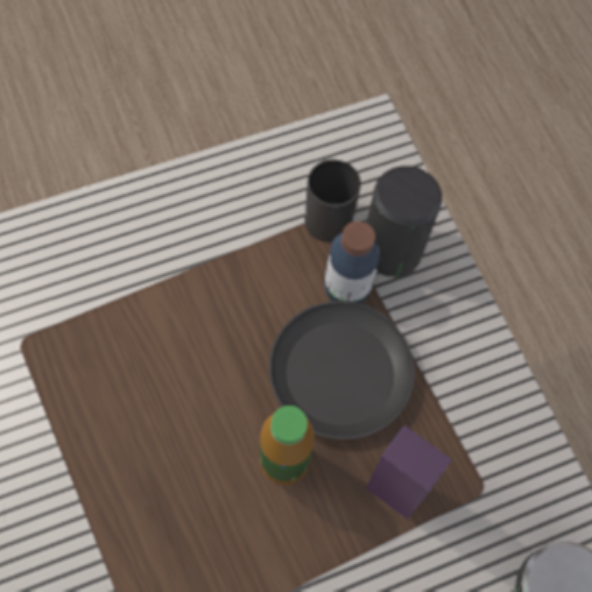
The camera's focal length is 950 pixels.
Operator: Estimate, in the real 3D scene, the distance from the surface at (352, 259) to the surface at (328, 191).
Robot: Roughly 14cm
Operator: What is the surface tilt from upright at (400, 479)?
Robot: Roughly 1°
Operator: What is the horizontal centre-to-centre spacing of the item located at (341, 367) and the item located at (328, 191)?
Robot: Roughly 17cm
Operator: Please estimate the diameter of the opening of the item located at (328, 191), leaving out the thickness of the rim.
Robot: Roughly 5cm
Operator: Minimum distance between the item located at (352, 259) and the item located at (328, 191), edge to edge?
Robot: Roughly 3cm
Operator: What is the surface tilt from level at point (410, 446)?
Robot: Roughly 0°
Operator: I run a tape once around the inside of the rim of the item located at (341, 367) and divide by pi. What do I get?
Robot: Roughly 14cm
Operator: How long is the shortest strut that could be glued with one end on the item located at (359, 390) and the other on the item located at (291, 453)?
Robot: Roughly 1cm
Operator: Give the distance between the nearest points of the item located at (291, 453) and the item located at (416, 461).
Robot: Roughly 6cm
